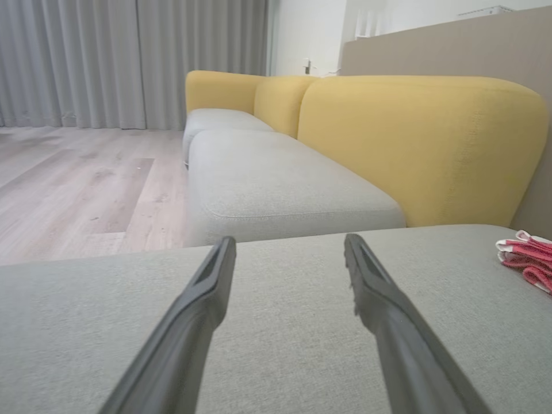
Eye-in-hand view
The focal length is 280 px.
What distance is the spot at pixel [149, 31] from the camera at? The range from the camera to the spot at pixel [149, 31] is 311.4 centimetres.
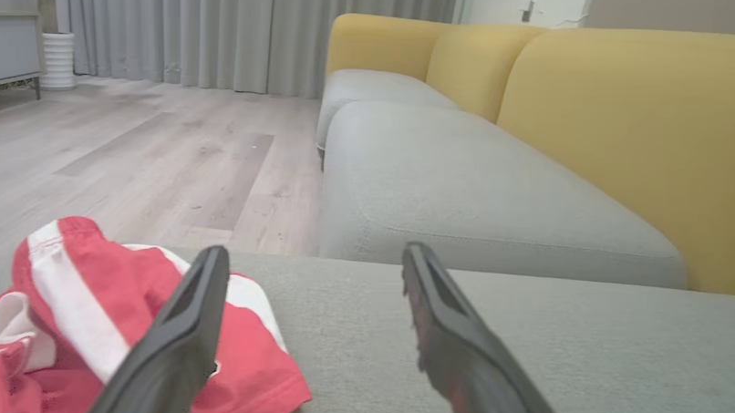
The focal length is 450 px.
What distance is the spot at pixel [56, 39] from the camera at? The range from the camera to the spot at pixel [56, 39] is 270.5 centimetres.
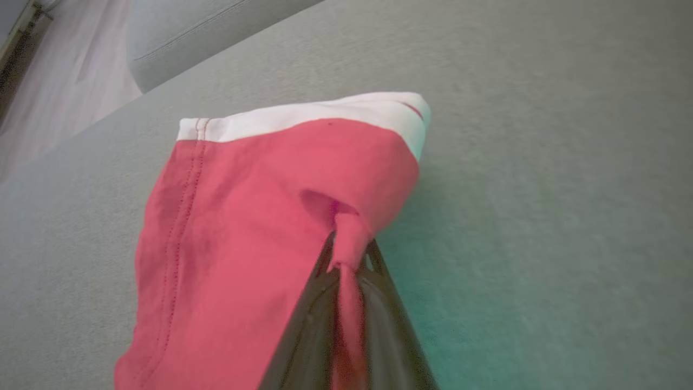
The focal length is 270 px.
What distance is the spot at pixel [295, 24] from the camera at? The range from the camera to the spot at pixel [295, 24] is 27.2 centimetres.
